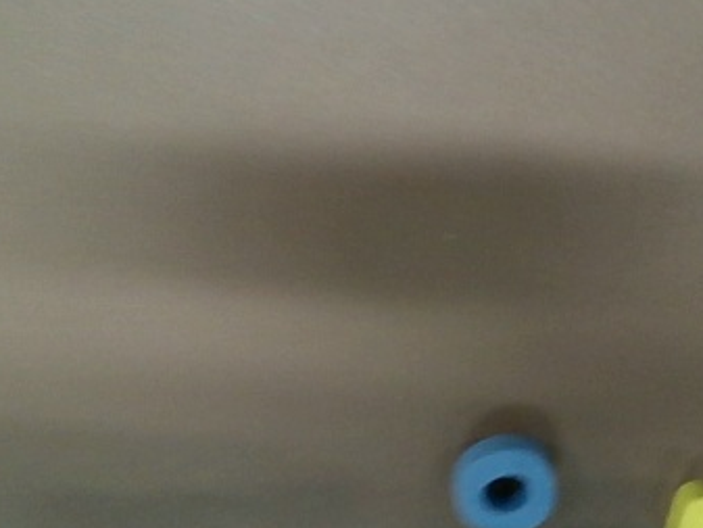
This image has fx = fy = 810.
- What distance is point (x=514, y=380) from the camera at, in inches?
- 8 in from the camera.
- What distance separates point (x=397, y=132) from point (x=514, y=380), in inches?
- Looks like 3 in.
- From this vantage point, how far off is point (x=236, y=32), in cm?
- It's roughly 18 cm from the lens.
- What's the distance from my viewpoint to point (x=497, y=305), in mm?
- It's 190 mm away.
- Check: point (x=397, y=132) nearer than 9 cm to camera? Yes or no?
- no
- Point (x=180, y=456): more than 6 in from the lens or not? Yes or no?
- yes
